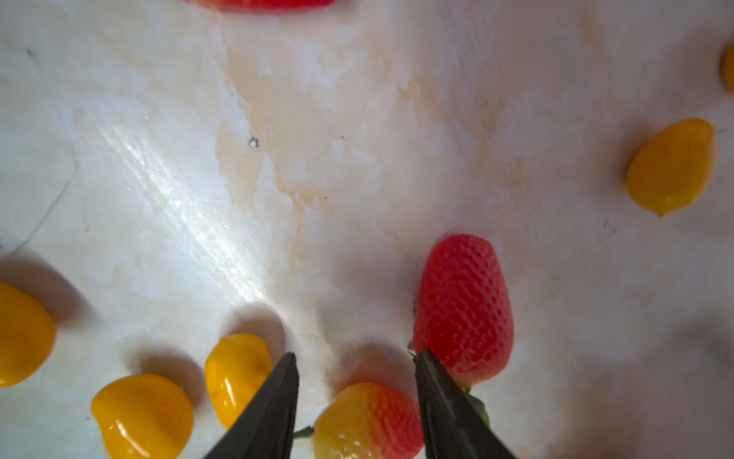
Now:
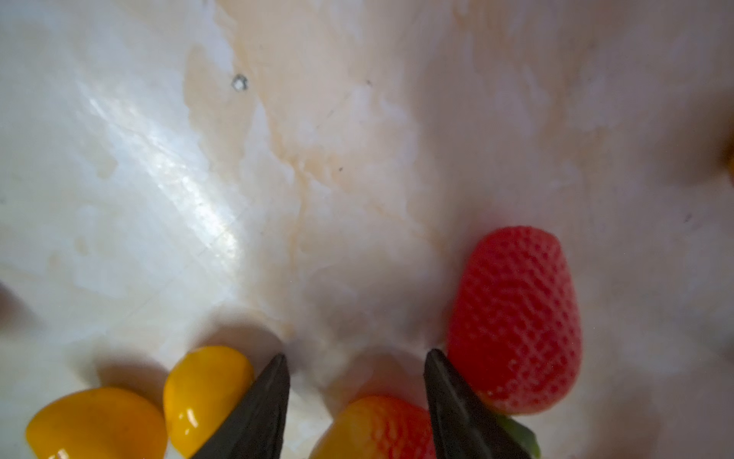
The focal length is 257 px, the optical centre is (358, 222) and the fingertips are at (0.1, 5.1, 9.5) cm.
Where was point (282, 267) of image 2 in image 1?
[285, 272]
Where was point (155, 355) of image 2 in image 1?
[185, 347]
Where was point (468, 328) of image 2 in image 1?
[426, 312]
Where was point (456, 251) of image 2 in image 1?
[418, 256]
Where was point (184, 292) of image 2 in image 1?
[210, 294]
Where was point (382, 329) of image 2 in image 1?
[365, 322]
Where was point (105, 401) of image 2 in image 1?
[148, 383]
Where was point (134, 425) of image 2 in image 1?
[170, 402]
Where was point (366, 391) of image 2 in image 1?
[358, 376]
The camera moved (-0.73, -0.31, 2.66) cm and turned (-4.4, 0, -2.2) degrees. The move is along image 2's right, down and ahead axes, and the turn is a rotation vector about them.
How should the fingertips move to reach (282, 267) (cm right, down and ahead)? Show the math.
Match in image 1: (285, 272)
Lens distortion: small
With the camera's turn undone = (285, 272) rotated by (4.4, 0, 2.2) degrees = (284, 249)
Disparity in y = 249 - 267 = -18 px
Pixels from centre = 249 - 222 = 27 px
Depth = (focal length × move down - pixels from centre × move ahead) / disparity = (257 × (-0.31) - 27 × 2.66) / (-18) = (-79.67 - 71.82) / (-18) = -151.49 / (-18) = 8.4 cm
Right of the camera = (x - centre x) × depth / focal length = (282 - 358) × 8.4 / 257 = -2.5 cm
Down from the camera = (y - centre y) × depth / focal length = (267 - 222) × 8.4 / 257 = 1.5 cm
From the fingertips = (right, down, depth) - fingertips = (-2.5, 1.5, 8.4) - (0.1, 5.1, 9.5) = (-2.6, -3.6, -1.1) cm
Between the fingers? no
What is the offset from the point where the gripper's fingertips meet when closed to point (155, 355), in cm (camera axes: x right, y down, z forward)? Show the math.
Match in image 1: (185, 347)
Lens distortion: small
With the camera's turn undone = (185, 347) rotated by (4.4, 0, 2.2) degrees = (186, 317)
Disparity in y = 317 - 355 = -38 px
Pixels from centre = 317 - 222 = 95 px
Depth = (focal length × move down - pixels from centre × move ahead) / disparity = (257 × (-0.31) - 95 × 2.66) / (-38) = (-79.67 - 252.7) / (-38) = -332.37 / (-38) = 8.7 cm
Right of the camera ≈ -6.9 cm
Down from the camera ≈ 4.3 cm
From the fingertips = (right, down, depth) - fingertips = (-6.9, 4.3, 8.7) - (0.1, 5.1, 9.5) = (-7.0, -0.8, -0.8) cm
Between the fingers? no
